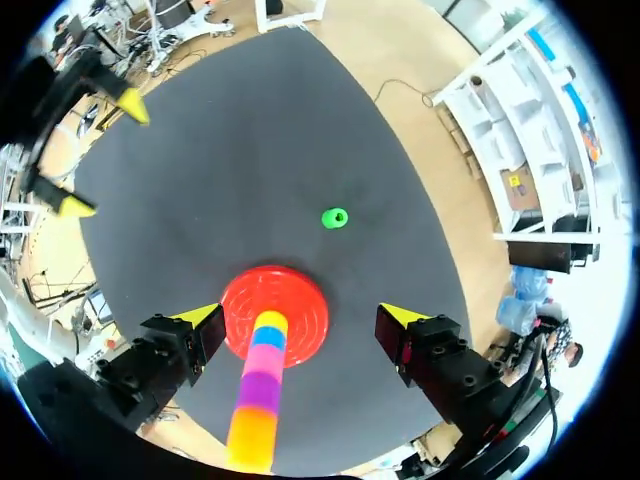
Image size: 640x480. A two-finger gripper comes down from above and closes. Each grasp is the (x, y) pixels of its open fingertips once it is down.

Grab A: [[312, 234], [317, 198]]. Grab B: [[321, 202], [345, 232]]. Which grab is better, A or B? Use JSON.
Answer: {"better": "B", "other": "misses"}

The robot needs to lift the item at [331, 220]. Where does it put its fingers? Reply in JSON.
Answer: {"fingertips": [[328, 203], [337, 234]]}

